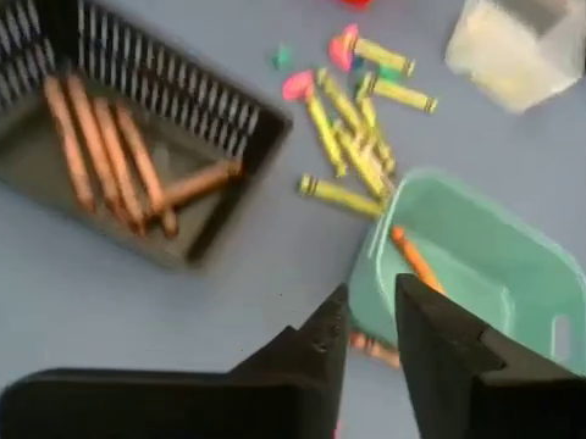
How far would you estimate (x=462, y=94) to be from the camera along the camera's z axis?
399 mm

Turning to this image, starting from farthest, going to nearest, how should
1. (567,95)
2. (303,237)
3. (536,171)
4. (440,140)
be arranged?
(567,95) > (536,171) > (440,140) > (303,237)

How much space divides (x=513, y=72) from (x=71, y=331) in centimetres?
42.8

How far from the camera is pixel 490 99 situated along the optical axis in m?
0.41

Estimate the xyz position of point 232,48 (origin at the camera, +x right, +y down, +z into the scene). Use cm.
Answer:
(-4.7, -13.5, 31.7)

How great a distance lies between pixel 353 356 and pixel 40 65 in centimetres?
25.3

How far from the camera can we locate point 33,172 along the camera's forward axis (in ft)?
0.74

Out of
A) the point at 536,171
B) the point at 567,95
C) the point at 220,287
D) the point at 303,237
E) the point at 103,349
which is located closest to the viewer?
the point at 103,349

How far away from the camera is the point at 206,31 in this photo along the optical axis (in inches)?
12.41

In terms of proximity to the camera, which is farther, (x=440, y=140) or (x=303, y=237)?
(x=440, y=140)

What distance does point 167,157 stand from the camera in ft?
0.84

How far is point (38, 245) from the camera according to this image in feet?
0.70

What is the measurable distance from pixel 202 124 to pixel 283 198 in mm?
71

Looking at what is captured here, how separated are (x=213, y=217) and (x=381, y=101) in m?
0.20

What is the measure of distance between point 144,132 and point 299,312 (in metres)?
0.15

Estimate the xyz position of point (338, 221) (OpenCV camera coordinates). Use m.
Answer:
(0.033, 0.001, 0.281)

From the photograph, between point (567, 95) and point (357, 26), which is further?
point (567, 95)

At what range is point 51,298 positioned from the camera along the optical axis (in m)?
0.20

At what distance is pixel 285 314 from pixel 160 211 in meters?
0.09

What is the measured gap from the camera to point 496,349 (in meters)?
0.06

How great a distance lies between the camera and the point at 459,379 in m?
0.06

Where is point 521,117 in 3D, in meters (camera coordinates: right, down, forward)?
(0.256, -0.114, 0.421)

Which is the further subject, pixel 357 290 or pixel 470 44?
pixel 470 44
